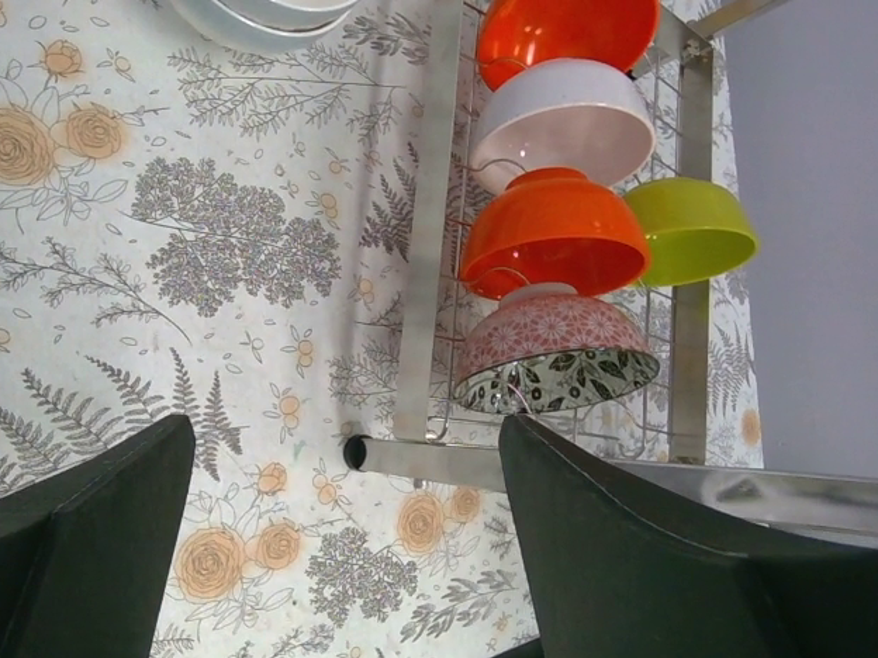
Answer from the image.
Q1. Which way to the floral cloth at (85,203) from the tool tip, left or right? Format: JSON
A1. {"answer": "left"}

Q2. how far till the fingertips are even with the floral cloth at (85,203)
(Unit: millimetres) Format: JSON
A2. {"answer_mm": 173}

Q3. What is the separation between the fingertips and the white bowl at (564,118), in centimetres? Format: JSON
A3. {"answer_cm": 27.2}

